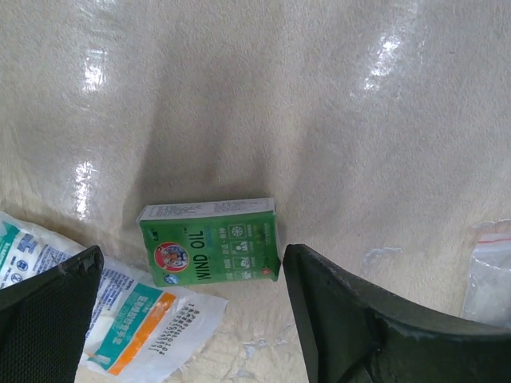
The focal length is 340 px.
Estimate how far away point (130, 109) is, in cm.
13.6
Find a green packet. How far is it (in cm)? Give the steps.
Pixel: (211, 239)
Opposite edges: (146, 247), (277, 238)
Size in the image = sqrt((277 - 146)**2 + (247 - 238)**2) = 131 px
Actual size ~ 5.4 cm
Depth = focal length * actual size / size in the image = 340 * 5.4 / 131 = 14.0 cm
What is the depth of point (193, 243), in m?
0.141
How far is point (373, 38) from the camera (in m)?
0.122
